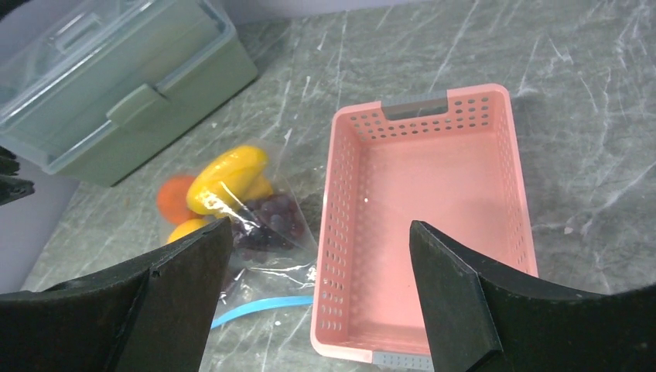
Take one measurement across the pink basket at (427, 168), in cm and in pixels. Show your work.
True size ≈ 21.1 cm
Edge pixels: (323, 213), (531, 234)
Size in pixels = sqrt((531 - 323)^2 + (234 - 213)^2) = 209 px
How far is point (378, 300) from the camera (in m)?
0.41
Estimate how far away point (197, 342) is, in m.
0.11
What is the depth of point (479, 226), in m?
0.40
